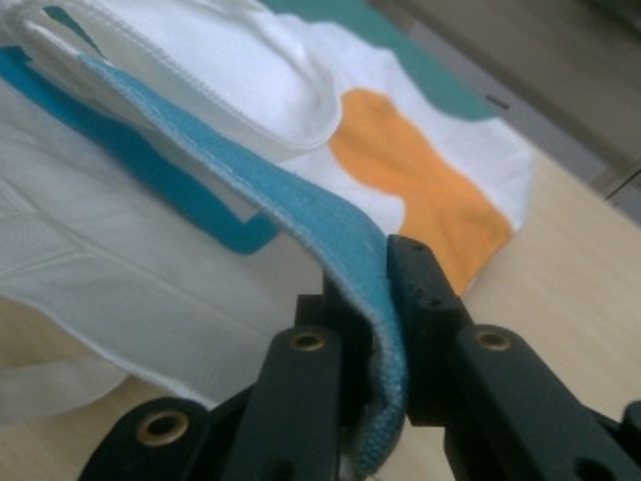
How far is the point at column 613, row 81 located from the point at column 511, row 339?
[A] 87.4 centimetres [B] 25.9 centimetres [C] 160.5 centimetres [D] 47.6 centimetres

[C] 160.5 centimetres

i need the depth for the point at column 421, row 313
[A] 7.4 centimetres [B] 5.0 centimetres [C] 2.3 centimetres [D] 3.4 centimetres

[A] 7.4 centimetres

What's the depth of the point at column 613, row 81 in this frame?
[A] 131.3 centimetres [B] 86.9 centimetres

[A] 131.3 centimetres

